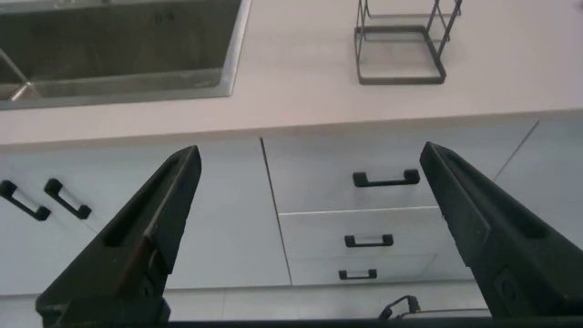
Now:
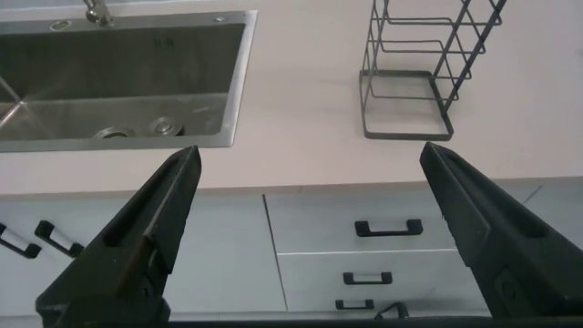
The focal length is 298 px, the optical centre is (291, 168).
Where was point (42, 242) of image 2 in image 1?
[51, 203]
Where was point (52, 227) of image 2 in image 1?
[60, 185]
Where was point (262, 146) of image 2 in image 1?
[260, 94]
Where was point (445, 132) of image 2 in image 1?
[438, 75]
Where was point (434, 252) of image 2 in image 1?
[434, 210]
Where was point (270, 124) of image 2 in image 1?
[267, 76]
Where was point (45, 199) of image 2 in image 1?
[53, 148]
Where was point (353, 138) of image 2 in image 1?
[348, 85]
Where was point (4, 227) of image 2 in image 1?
[15, 187]
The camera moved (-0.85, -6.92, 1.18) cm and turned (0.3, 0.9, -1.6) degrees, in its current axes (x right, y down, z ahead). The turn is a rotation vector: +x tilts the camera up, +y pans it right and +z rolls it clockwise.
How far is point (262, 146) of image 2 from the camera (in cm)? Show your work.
Same point in image 1: (260, 94)
Lens distortion: small
Without the rotation = (260, 94) rotated by (-0.3, -0.9, 1.6) degrees = (257, 95)
Parallax in y = 95 − 146 = -51 px
Pixels from centre = 95 − 168 = -73 px
Depth = (focal length × move down − pixels from centre × move ahead) / parallax = (298 × (-6.92) − (-73) × 1.18) / (-51) = (-2062.16 − (-86.14)) / (-51) = -1976.02 / (-51) = 38.7 cm
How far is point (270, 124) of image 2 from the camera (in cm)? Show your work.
Same point in image 1: (267, 76)
Lens distortion: small
Without the rotation = (267, 76) rotated by (-0.3, -0.9, 1.6) degrees = (265, 77)
Parallax in y = 77 − 124 = -47 px
Pixels from centre = 77 − 168 = -91 px
Depth = (focal length × move down − pixels from centre × move ahead) / parallax = (298 × (-6.92) − (-91) × 1.18) / (-47) = (-2062.16 − (-107.38)) / (-47) = -1954.78 / (-47) = 41.6 cm
